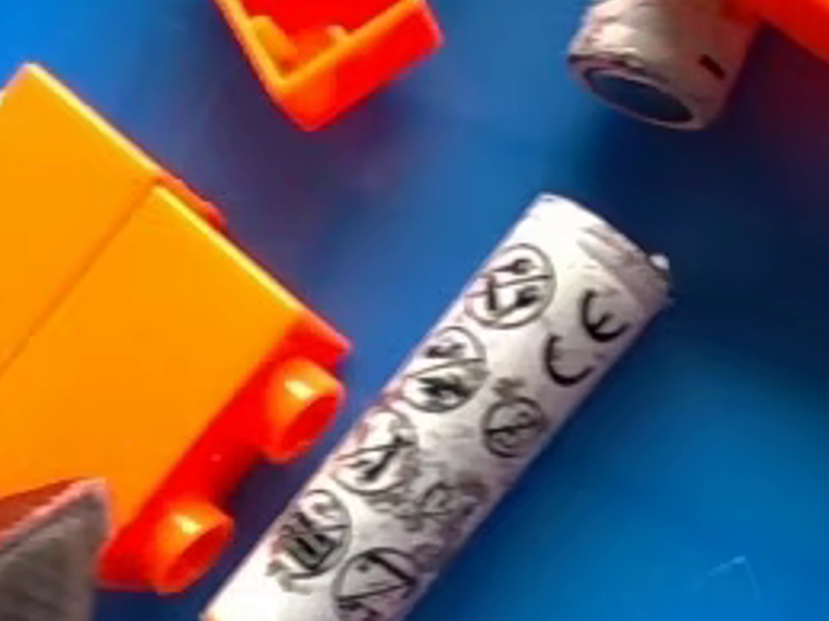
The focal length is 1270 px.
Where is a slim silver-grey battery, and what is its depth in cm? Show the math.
Location: (568, 292)
Edges: (373, 401), (493, 501)
Apparent size = √((493 − 373)² + (501 − 401)²) = 156 px
Real size ≈ 1.3 cm
Depth = focal length × real size ÷ apparent size = 1270 × 1.3 ÷ 156 = 10.6 cm
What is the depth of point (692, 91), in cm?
9.8
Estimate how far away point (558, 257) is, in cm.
9.9
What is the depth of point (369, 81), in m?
0.112
